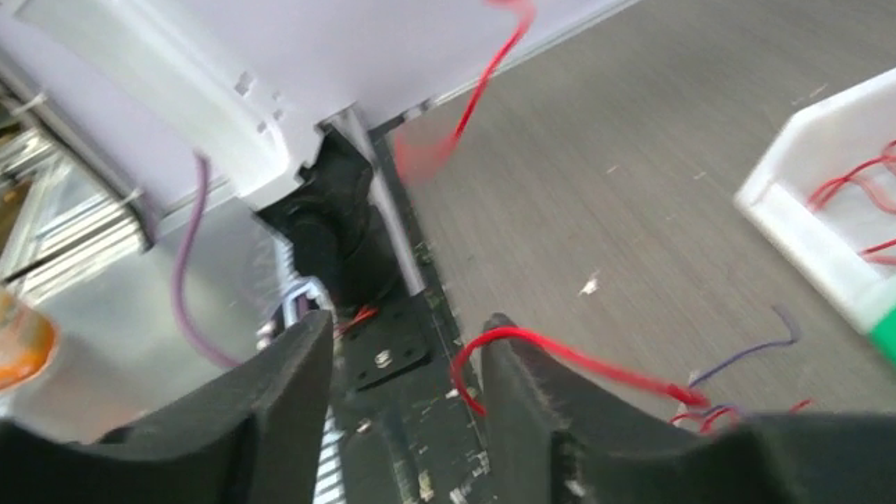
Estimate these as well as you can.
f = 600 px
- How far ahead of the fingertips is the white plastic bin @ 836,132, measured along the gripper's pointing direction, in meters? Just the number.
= 0.207
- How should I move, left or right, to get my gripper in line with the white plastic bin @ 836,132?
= right
